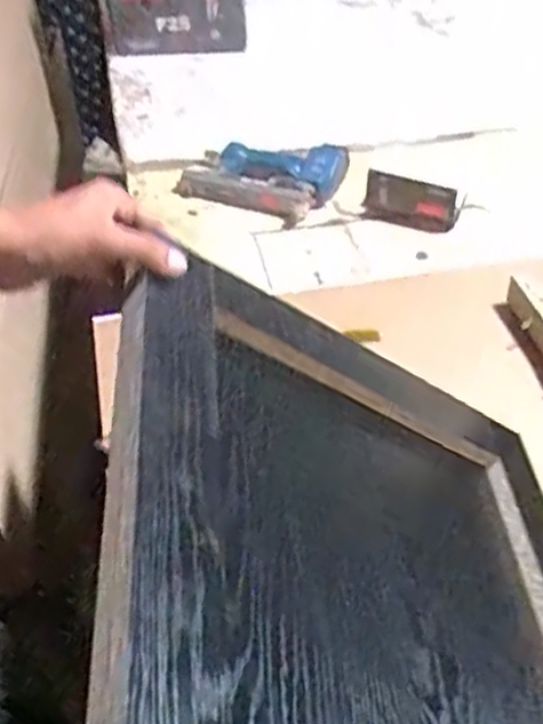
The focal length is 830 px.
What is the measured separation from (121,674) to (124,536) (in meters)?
0.070

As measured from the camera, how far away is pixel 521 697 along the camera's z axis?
538 mm

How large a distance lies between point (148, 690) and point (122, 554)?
7.0cm

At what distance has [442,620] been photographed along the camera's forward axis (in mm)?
540

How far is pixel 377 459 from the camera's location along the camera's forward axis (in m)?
0.655

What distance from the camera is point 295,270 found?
1109mm

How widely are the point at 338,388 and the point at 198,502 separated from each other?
0.744ft

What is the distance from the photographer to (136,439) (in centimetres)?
45.5

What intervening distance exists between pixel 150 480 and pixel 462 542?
29.6 cm

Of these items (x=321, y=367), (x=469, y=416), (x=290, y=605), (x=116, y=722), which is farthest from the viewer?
(x=469, y=416)

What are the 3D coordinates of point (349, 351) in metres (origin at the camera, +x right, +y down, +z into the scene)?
(0.063, -0.008, 0.676)

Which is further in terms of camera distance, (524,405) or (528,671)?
(524,405)

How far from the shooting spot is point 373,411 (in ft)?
2.210

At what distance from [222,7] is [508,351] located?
101.2 centimetres

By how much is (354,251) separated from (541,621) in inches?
25.08

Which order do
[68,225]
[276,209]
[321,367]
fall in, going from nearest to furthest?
[68,225] → [321,367] → [276,209]

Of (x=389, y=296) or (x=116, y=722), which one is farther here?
(x=389, y=296)

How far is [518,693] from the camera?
0.539 meters

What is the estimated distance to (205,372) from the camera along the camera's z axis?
1.750ft

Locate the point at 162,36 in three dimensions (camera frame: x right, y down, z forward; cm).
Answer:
(-20.4, -61.5, 159.9)

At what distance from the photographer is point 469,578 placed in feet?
1.981

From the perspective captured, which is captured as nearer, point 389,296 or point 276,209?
point 389,296

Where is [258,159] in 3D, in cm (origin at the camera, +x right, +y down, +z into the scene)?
(-1.8, -30.5, 126.6)
